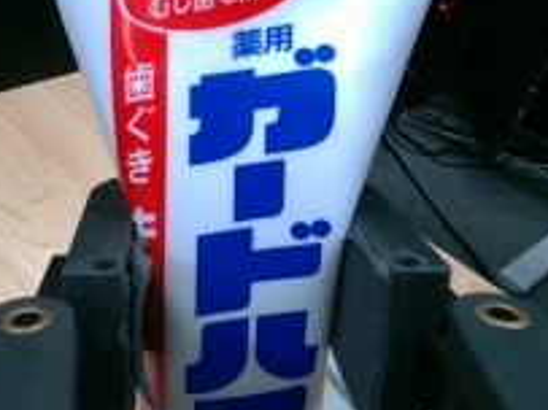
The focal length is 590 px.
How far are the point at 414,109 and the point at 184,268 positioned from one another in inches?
84.39

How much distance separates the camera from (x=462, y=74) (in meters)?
2.154

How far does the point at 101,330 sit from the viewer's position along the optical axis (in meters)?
0.073

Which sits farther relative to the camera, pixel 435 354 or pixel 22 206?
pixel 22 206

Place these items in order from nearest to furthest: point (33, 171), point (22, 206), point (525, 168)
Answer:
point (22, 206) → point (33, 171) → point (525, 168)

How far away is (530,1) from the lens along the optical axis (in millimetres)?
1843

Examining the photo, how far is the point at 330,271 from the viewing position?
0.089m

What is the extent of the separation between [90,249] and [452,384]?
4.7 cm

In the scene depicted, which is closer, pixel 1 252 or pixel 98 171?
pixel 1 252

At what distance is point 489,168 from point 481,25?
1.609 ft

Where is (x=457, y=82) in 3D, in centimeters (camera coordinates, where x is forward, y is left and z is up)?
(217.0, -63.5, 43.6)

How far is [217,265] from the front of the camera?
0.272ft

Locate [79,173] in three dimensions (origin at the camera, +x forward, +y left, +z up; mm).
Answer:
(459, 158, 25)

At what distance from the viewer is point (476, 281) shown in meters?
0.461

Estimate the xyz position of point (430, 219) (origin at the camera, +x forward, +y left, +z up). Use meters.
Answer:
(1.674, -0.414, -0.037)

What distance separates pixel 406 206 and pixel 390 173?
14.4 cm

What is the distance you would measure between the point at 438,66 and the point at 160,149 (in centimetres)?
225.7

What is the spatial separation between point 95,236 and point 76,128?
1.510 ft

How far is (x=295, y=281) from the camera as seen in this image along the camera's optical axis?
87mm

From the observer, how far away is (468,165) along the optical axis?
6.277 feet

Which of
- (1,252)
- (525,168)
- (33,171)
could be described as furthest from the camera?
(525,168)

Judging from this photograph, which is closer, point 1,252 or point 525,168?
point 1,252

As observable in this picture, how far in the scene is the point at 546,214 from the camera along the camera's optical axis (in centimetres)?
178.9
